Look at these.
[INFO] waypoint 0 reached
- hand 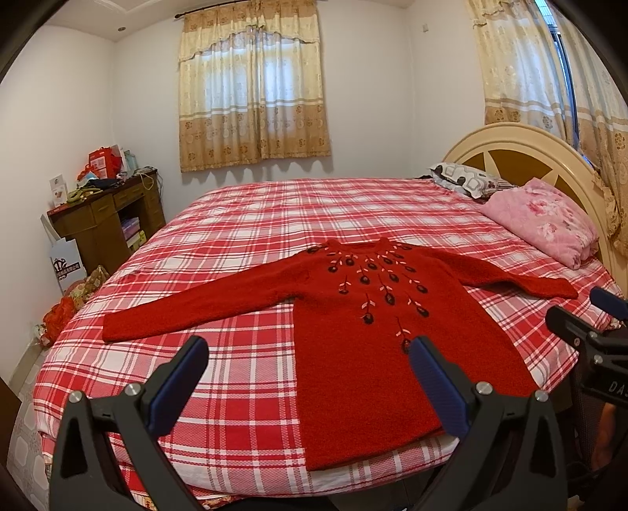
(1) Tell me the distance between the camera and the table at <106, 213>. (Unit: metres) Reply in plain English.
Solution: Seen from the camera, the table at <106, 213> lies at a depth of 1.164 m.
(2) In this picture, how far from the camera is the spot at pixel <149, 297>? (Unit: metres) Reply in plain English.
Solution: The distance from the camera to the spot at pixel <149, 297> comes out to 0.398 m.
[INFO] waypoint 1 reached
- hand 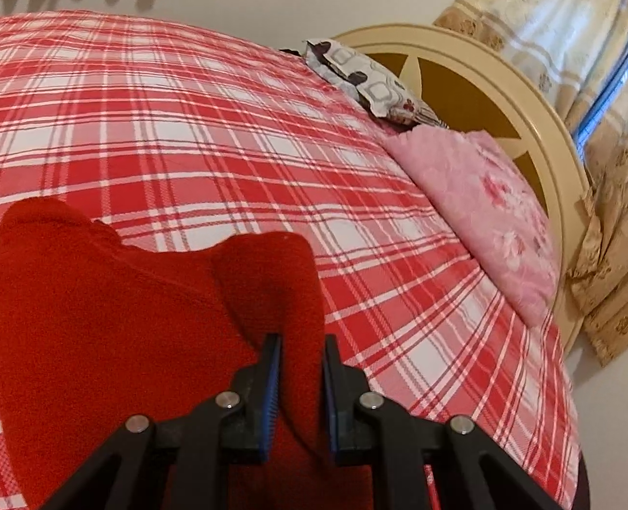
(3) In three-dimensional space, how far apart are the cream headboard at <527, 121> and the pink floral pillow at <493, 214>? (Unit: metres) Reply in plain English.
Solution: The pink floral pillow at <493, 214> lies at a distance from the cream headboard at <527, 121> of about 0.526 m.
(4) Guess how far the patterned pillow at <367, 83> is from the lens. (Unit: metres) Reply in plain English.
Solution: As far as I can tell, the patterned pillow at <367, 83> is 0.782 m from the camera.
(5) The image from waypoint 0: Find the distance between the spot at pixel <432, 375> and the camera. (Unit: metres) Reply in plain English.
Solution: The photo places the spot at pixel <432, 375> at a depth of 0.082 m.
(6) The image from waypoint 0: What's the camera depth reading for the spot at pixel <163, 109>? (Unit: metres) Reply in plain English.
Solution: The spot at pixel <163, 109> is at a depth of 1.541 m.
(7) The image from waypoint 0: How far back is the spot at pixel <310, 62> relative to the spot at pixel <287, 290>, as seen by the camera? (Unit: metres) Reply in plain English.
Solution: Seen from the camera, the spot at pixel <310, 62> lies further off than the spot at pixel <287, 290> by about 1.078 m.
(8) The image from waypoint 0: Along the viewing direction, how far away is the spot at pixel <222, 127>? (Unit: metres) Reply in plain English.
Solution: Looking through the camera, the spot at pixel <222, 127> is about 1.692 m away.
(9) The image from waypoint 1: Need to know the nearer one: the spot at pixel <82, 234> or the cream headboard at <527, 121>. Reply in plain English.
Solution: Depth-wise, of the spot at pixel <82, 234> and the cream headboard at <527, 121>, the nearer is the spot at pixel <82, 234>.
